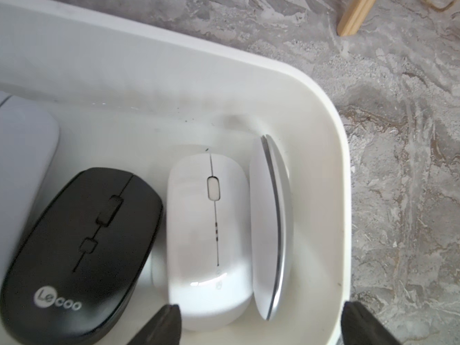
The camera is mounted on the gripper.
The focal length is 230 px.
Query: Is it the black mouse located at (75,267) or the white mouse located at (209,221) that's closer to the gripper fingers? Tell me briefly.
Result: The white mouse is the nearer one.
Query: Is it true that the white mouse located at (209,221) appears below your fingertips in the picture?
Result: No.
